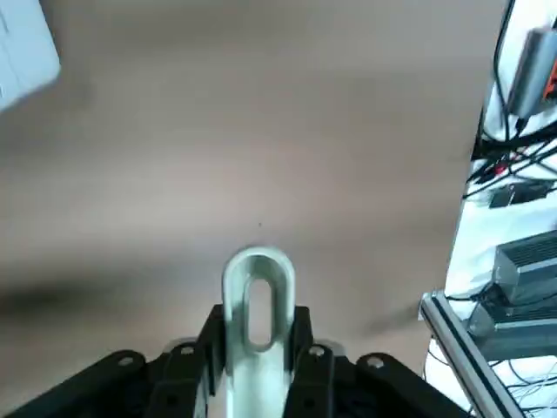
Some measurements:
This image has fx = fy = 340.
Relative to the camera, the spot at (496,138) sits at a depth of 44.4 cm.
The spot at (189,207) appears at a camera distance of 45.1 cm.
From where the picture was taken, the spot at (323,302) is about 58.3 cm away.
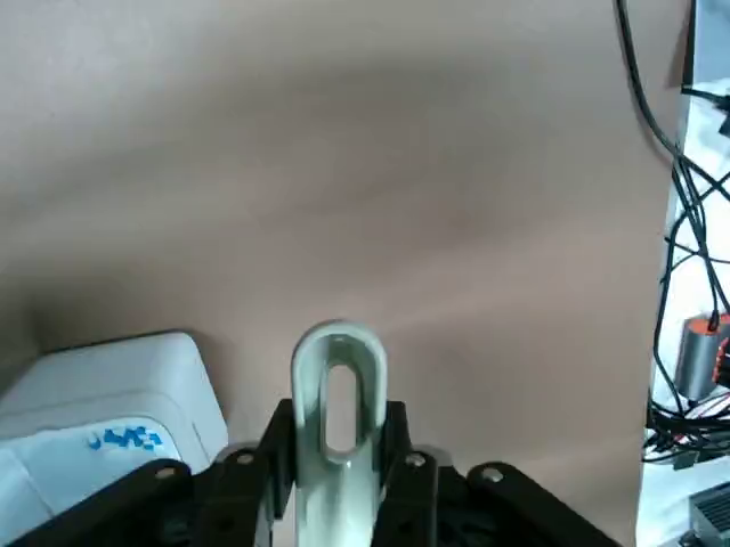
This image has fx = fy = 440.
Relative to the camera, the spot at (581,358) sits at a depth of 48.2 cm.
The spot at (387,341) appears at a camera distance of 43.5 cm.
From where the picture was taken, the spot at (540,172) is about 38.1 cm away.
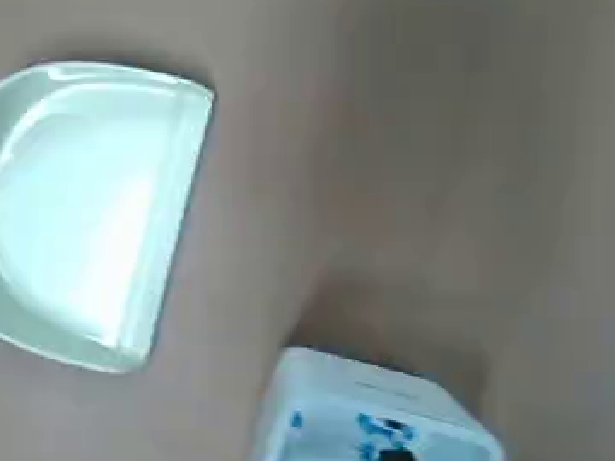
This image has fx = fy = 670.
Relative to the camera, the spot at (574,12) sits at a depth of 52.7 cm.
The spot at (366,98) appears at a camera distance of 51.6 cm.
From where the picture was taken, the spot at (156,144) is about 50.1 cm away.
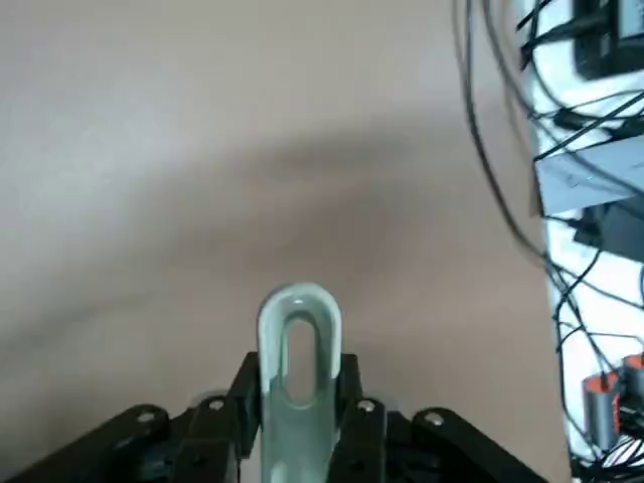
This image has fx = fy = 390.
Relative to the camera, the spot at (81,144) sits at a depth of 34.2 cm.
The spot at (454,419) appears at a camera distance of 10.1 cm.
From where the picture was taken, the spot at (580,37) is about 40.7 cm away.
